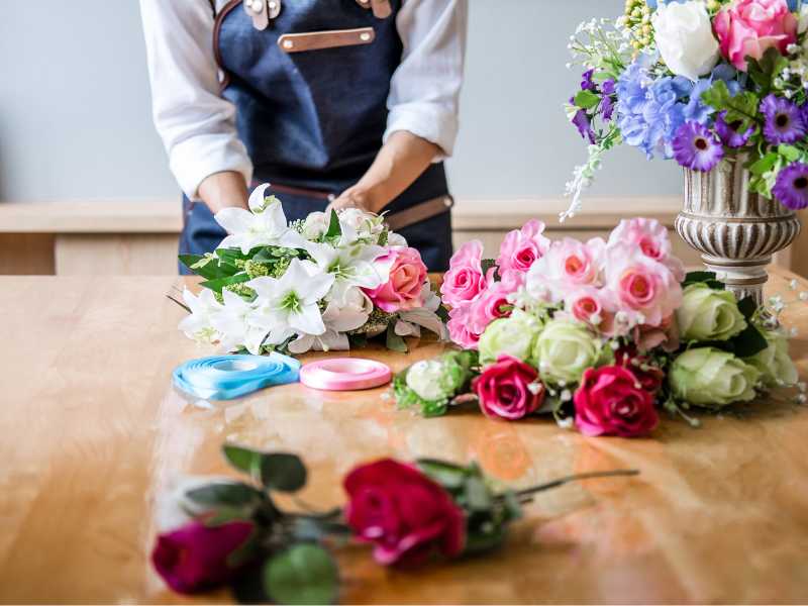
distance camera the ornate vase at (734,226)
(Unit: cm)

172.8 cm

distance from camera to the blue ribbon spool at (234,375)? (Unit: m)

1.607 m

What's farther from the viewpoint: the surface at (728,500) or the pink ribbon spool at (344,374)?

the pink ribbon spool at (344,374)

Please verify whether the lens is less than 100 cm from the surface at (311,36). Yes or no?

no

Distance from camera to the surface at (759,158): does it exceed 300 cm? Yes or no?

no

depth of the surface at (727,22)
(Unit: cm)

162.1 cm

